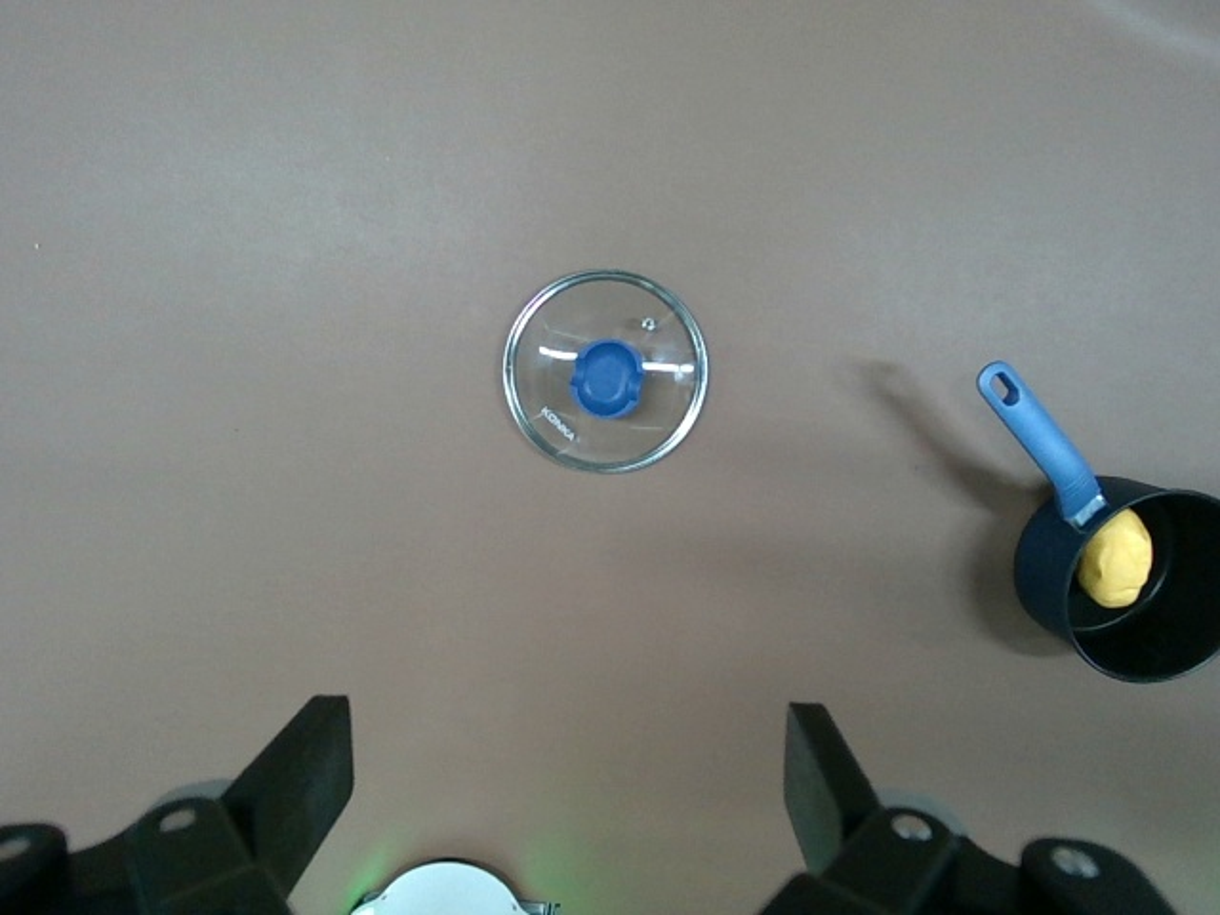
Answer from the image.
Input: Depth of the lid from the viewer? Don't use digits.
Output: Fifty-seven centimetres.
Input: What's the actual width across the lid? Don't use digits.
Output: Seventeen centimetres.
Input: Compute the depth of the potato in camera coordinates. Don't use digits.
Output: Sixty-three centimetres.
